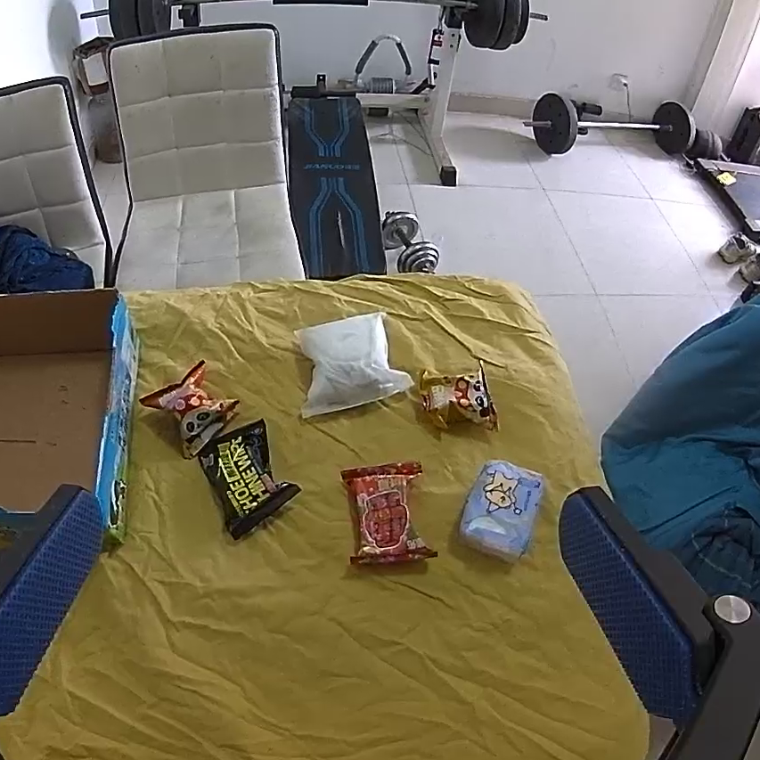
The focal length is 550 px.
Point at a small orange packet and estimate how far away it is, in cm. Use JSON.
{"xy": [457, 399], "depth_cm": 58.4}
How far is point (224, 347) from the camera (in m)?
0.649
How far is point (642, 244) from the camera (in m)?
1.874
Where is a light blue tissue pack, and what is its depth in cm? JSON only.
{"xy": [502, 508], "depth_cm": 50.3}
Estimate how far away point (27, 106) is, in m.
0.937
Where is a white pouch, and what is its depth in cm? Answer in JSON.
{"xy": [350, 363], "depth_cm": 59.6}
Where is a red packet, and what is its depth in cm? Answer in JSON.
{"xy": [387, 512], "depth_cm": 51.5}
